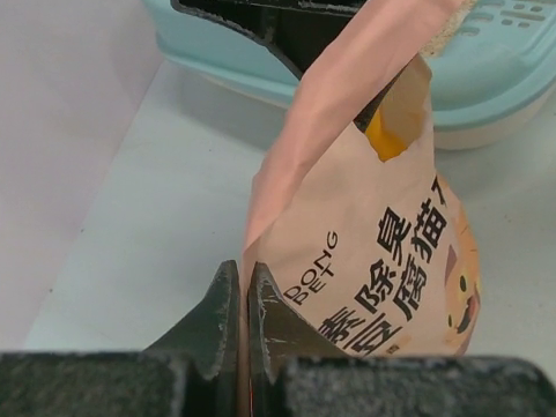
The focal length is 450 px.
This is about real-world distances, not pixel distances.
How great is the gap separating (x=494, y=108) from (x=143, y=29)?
52.4 cm

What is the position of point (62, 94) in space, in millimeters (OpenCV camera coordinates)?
(-281, -151, 580)

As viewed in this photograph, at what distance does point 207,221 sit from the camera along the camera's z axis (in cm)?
52.5

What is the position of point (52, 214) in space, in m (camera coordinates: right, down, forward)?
(-0.305, 0.008, 0.600)

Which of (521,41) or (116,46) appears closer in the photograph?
(521,41)

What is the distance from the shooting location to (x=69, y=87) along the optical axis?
58.6 centimetres

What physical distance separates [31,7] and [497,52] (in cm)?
50.9

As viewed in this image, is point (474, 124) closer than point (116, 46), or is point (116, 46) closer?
point (474, 124)

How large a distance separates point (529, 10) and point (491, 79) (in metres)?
0.057

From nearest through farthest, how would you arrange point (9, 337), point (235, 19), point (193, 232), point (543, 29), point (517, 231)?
1. point (235, 19)
2. point (543, 29)
3. point (517, 231)
4. point (193, 232)
5. point (9, 337)

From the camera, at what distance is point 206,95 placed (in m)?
0.612

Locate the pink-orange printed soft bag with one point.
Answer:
(375, 281)

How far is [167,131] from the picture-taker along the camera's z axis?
24.56 inches

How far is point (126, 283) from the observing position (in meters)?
0.547

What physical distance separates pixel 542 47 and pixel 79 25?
0.529 m

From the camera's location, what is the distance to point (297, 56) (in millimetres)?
199

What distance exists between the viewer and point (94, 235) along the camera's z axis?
61.3 cm

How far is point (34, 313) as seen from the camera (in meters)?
0.604
